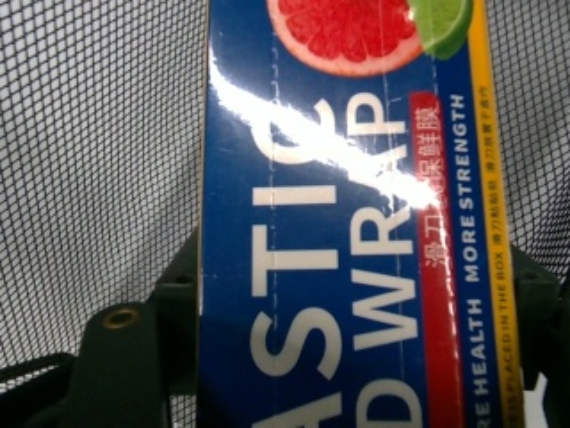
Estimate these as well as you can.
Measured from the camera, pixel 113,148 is 226 mm away.
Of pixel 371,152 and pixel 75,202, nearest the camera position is pixel 371,152.
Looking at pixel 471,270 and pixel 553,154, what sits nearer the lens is pixel 471,270.
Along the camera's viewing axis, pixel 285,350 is 67 mm out.
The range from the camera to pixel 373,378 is 65 mm.
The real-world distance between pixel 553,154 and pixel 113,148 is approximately 225 mm.
